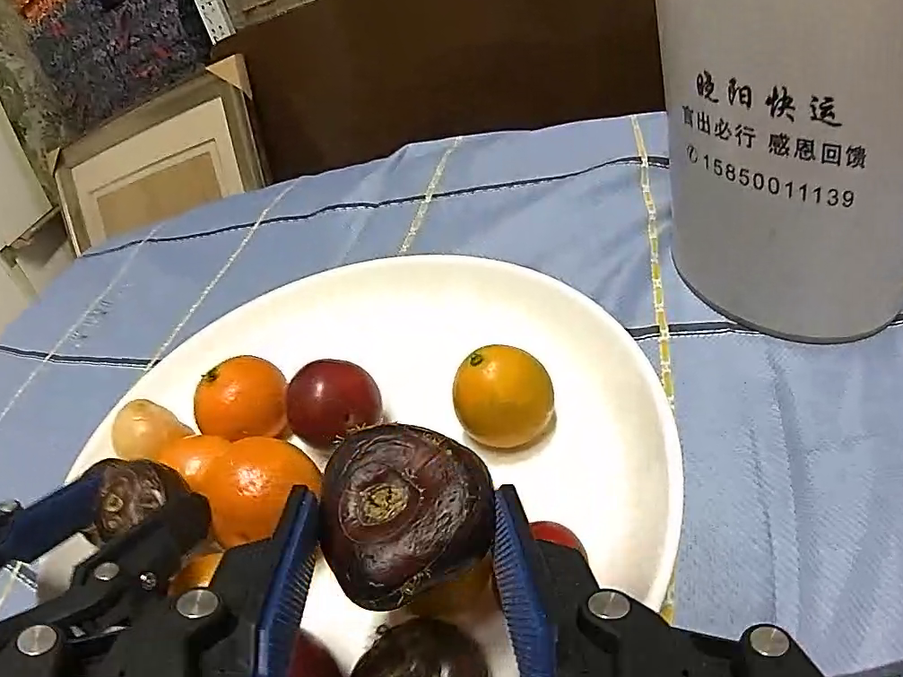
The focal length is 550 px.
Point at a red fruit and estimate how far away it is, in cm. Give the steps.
Position in the image: (334, 399)
Edges: (288, 421), (372, 379)
Span in pixels = √((372 − 288)² + (421 − 379)²) = 94 px
True span ≈ 3.8 cm
Distance from the camera = focal length × true span / span in pixels = 550 × 3.8 / 94 = 22.2 cm
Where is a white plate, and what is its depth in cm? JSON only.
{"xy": [403, 318], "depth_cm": 27.0}
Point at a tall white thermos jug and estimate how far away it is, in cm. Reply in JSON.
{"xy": [777, 67], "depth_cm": 14.2}
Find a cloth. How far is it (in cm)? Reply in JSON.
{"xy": [847, 508], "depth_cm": 14.4}
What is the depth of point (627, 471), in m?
0.166
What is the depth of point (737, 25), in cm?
14.5
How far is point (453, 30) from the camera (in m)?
0.852
